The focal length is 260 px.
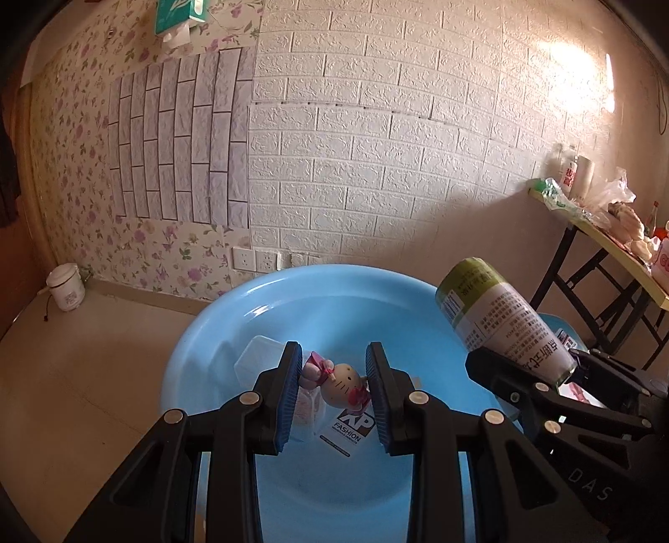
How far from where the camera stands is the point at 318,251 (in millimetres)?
832

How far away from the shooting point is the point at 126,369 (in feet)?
2.638

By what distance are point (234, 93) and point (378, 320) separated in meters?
0.731

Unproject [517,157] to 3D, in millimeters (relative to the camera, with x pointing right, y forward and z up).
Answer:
(569, 575, 392)

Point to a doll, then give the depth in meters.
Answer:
[341,381], 0.111 meters

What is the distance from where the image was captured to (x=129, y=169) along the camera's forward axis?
673 millimetres

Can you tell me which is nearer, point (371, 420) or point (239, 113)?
point (371, 420)

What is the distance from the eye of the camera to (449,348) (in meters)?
0.219

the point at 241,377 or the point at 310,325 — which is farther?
the point at 310,325

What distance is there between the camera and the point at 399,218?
74.6cm

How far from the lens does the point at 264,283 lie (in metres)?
0.223

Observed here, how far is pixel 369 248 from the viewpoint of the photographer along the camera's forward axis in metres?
0.811

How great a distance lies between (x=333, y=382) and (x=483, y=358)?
0.076 m

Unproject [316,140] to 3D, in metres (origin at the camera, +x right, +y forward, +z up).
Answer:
(-0.048, 0.630, 0.396)

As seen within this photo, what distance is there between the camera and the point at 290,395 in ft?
0.295

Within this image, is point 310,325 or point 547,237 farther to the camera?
point 547,237

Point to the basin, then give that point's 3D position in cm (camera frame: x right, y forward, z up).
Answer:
[201, 330], at (-9.7, 16.8, -3.5)

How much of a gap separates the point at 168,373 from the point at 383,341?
20.6 cm

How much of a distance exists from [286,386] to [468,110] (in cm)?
79.0
